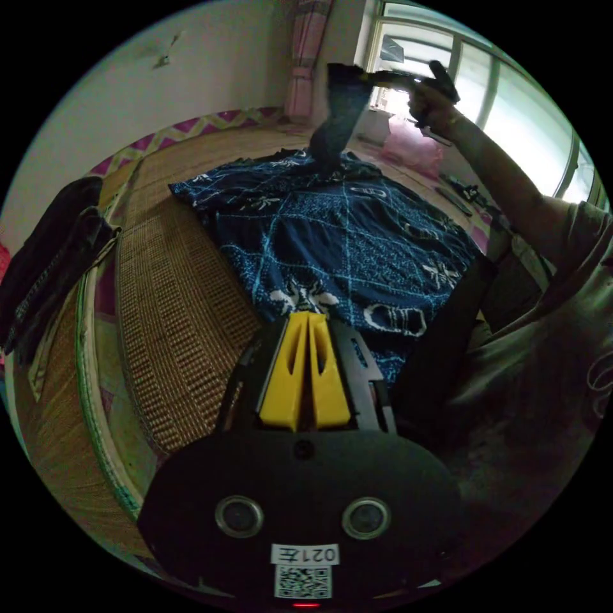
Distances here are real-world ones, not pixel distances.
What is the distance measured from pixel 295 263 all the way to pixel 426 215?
0.502m

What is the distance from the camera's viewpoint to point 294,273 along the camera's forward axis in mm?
296

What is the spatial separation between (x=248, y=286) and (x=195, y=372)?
14.3cm

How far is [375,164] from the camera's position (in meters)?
0.704

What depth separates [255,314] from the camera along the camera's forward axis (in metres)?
0.257

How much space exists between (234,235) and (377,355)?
0.329 metres

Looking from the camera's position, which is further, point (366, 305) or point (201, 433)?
point (366, 305)

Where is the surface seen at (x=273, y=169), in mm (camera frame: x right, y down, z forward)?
(-125, -482, 495)

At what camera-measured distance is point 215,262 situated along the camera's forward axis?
29.9cm

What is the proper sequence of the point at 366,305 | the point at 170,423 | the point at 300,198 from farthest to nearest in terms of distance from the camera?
the point at 300,198
the point at 366,305
the point at 170,423

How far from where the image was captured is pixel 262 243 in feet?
0.995

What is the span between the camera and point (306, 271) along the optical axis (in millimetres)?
301

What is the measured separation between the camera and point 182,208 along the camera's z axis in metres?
0.379

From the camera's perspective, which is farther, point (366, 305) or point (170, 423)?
point (366, 305)

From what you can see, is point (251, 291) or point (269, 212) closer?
point (251, 291)

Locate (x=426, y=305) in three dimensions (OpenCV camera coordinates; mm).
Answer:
(208, -10, 284)

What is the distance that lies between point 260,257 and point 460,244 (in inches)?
22.78

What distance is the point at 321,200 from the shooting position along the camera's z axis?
1.320ft

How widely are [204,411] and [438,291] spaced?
45.3 cm

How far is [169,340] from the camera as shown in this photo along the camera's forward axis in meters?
0.217

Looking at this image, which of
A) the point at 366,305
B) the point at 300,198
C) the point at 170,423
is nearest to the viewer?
the point at 170,423

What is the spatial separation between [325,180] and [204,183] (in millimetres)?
387

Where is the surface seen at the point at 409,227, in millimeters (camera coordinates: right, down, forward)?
(268, -226, 411)
